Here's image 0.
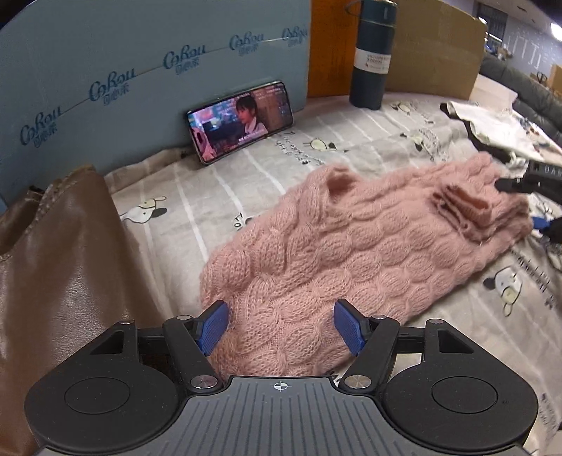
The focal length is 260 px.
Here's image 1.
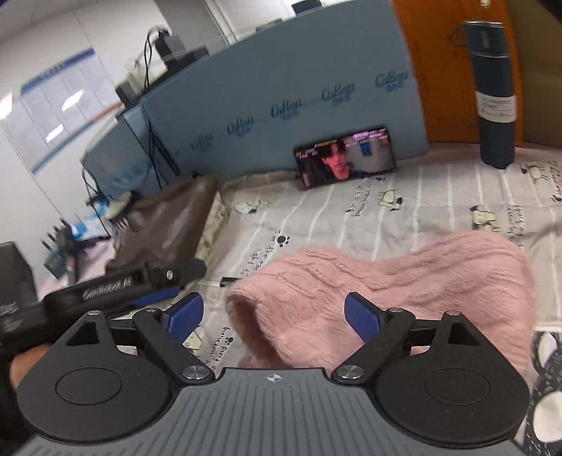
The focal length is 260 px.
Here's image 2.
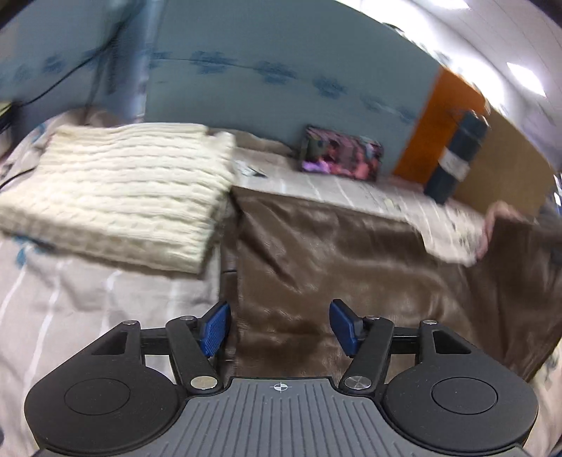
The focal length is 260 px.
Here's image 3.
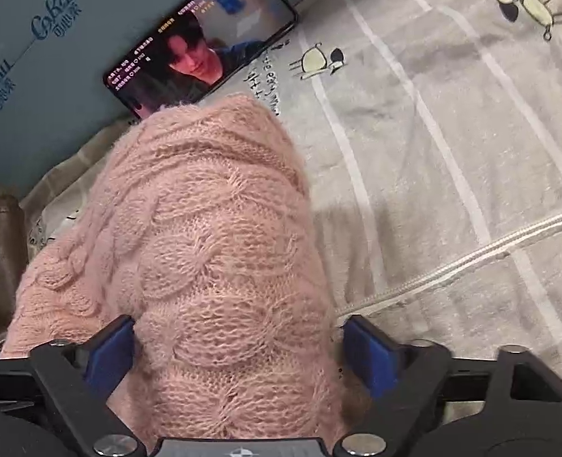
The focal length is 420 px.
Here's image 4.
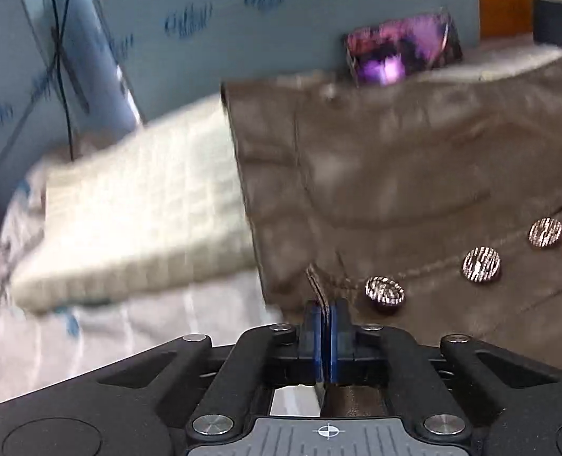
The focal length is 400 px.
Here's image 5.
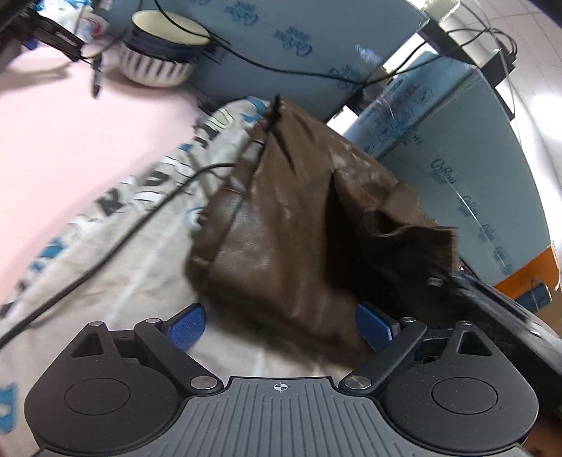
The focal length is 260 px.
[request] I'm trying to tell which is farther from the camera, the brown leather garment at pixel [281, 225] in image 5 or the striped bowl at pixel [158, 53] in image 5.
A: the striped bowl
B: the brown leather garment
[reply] A
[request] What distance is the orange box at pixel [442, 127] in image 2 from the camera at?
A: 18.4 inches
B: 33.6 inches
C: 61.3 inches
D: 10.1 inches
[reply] A
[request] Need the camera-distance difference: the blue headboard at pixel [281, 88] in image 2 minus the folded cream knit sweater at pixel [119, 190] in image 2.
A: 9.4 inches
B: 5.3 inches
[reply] B
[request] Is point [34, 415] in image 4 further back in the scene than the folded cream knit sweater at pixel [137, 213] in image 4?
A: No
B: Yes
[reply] A
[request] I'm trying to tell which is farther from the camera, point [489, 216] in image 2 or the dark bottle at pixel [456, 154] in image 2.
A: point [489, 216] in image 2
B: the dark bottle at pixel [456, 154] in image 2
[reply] B
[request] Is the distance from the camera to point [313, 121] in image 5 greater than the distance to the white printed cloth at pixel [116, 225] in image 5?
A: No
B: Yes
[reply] B
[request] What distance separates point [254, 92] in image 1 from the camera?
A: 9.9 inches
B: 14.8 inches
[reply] B
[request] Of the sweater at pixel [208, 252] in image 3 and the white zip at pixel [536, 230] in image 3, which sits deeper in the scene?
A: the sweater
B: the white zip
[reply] B
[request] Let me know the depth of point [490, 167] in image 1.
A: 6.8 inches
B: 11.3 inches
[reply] B
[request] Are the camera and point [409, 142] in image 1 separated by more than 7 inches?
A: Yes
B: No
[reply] A
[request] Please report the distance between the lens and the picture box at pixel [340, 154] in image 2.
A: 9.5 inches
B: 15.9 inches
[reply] B
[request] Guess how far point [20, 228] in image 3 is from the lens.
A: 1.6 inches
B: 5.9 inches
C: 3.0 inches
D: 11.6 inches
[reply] D
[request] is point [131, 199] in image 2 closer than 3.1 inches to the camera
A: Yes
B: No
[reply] B
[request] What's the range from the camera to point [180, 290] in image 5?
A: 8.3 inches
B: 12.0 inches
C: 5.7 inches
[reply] C
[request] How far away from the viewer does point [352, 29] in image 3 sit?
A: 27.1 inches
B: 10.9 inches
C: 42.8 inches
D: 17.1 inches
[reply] B
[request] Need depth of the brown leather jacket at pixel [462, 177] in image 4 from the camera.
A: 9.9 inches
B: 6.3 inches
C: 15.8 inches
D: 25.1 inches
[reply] A
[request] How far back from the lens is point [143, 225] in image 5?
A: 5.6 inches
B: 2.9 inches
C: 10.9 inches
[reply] A
